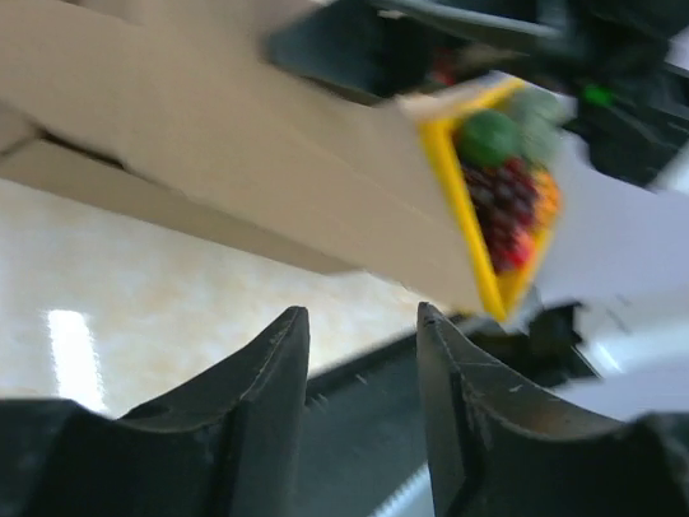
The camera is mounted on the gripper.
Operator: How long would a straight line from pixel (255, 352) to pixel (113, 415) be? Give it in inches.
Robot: Approx. 8 in
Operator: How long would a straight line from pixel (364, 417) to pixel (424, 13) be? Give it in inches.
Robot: Approx. 13 in
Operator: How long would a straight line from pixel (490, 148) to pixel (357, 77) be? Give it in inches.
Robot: Approx. 11 in
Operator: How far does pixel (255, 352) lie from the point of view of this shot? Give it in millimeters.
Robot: Approx. 104 mm
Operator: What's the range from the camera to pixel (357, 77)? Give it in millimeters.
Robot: Approx. 273 mm
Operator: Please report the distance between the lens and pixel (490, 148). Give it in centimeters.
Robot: Approx. 52 cm
